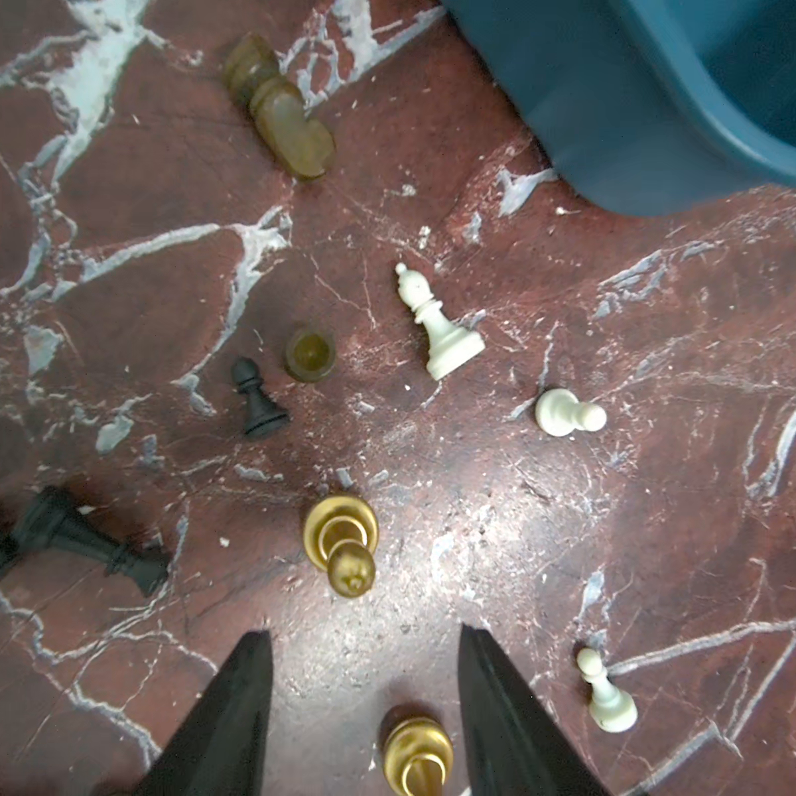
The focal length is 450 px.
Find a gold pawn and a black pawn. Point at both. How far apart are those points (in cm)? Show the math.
Gold pawn: at (341, 526), depth ~ 14.2 cm
Black pawn: at (266, 416), depth ~ 13.4 cm
Difference across the image ~ 4.0 cm
Depth difference = 14.2 - 13.4 = 0.8 cm
Straight-line distance = sqrt(difference across the image**2 + depth difference**2) = sqrt(4.0**2 + 0.8**2) = 4.1 cm
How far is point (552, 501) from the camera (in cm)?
16.7
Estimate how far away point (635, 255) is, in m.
0.17
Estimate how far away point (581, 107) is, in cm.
12.4
